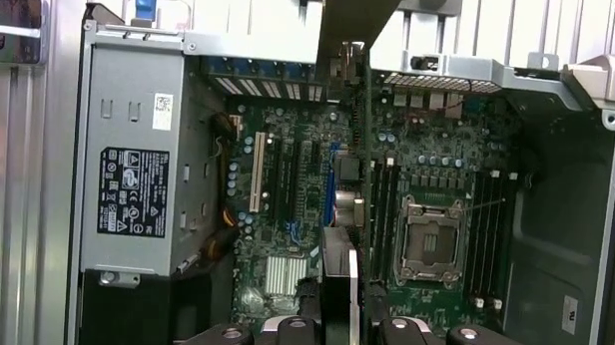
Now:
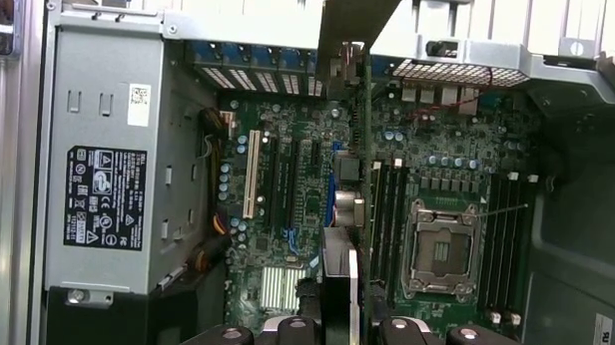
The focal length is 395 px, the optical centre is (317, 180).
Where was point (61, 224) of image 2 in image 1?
[95, 215]
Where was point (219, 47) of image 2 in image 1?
[230, 60]
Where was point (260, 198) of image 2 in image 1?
[264, 194]
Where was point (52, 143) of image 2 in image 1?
[87, 144]
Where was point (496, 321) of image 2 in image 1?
[480, 306]
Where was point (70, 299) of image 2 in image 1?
[102, 280]
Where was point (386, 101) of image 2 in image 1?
[380, 105]
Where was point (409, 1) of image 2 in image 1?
[401, 14]
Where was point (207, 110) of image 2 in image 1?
[217, 114]
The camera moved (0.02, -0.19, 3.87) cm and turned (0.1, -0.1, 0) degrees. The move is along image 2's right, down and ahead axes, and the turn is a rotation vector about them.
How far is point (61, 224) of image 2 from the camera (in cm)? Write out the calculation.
In image 1: (95, 215)
Lens distortion: small
Without the rotation = (95, 215) rotated by (-0.1, 0.1, 0) degrees = (96, 216)
Disparity in x = 96 - 61 = 35 px
Pixels from centre = 96 - 317 = -221 px
Depth = (focal length * move right - pixels from centre * move ahead) / disparity = (395 * 0.02 - (-221) * 3.87) / 35 = (7.9 - (-855.27)) / 35 = 863.17 / 35 = 24.7 cm
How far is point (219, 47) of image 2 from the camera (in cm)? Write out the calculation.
In image 1: (230, 60)
Lens distortion: small
Without the rotation = (230, 60) rotated by (-0.1, 0.1, 0) degrees = (231, 61)
Disparity in y = 61 - 47 = 14 px
Pixels from centre = 61 - 180 = -119 px
Depth = (focal length * move down - pixels from centre * move ahead) / disparity = (395 * (-0.19) - (-119) * 3.87) / 14 = (-75.05 - (-460.53)) / 14 = 385.48 / 14 = 27.5 cm
